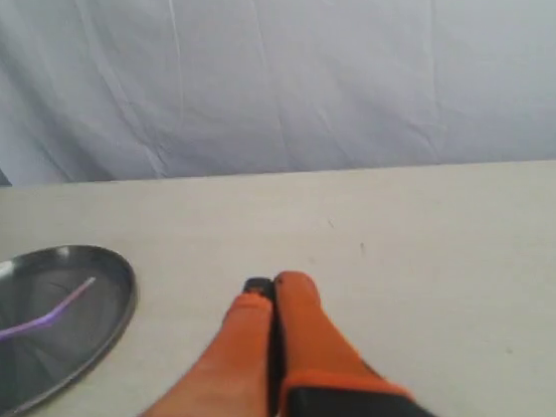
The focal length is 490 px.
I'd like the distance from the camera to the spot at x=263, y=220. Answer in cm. 61.7
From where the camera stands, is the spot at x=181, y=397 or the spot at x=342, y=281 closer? spot at x=181, y=397
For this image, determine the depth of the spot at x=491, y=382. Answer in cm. 37.3
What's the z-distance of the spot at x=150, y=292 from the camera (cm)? 53.8
